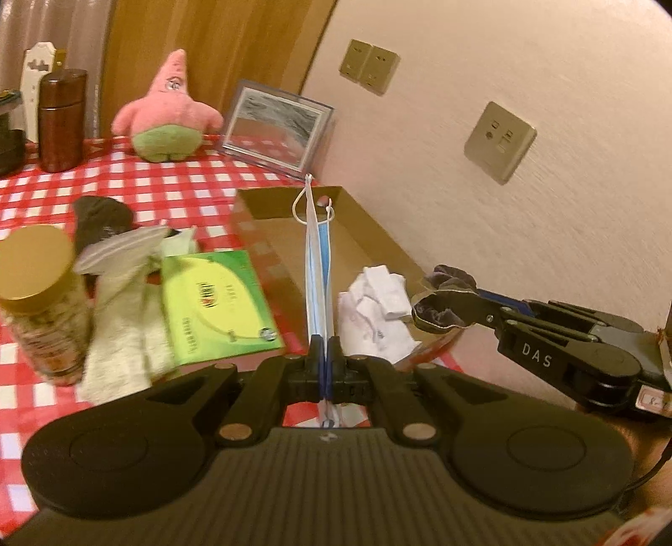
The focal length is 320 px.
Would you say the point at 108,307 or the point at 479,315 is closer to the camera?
the point at 479,315

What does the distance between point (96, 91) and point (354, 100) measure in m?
0.588

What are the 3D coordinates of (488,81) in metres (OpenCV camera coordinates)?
(0.227, -0.262, 0.346)

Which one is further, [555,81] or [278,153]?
[278,153]

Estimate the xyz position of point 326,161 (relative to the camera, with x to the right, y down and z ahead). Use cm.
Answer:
(-0.5, -24.0, 69.3)

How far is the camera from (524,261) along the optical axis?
0.348 metres

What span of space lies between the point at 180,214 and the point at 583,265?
584 millimetres

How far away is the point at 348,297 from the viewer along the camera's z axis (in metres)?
0.410

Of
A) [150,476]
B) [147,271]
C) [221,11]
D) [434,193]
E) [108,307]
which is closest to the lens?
[150,476]

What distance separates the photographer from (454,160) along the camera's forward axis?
0.422 m

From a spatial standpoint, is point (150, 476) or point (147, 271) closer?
point (150, 476)

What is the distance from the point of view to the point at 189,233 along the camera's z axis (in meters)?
0.399

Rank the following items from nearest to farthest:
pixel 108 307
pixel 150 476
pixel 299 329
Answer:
pixel 150 476 → pixel 108 307 → pixel 299 329

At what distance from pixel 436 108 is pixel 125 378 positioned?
1.762 feet

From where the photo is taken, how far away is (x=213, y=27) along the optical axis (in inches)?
20.27

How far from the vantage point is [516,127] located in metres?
0.324

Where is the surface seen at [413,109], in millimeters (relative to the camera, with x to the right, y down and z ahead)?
(144, -263, 469)

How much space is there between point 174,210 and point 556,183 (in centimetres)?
56.1

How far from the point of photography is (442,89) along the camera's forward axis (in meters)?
0.413

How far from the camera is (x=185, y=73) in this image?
1.761ft

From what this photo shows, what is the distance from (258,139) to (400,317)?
1.578 ft

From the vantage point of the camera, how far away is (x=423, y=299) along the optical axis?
0.235m

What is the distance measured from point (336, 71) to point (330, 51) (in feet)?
0.252
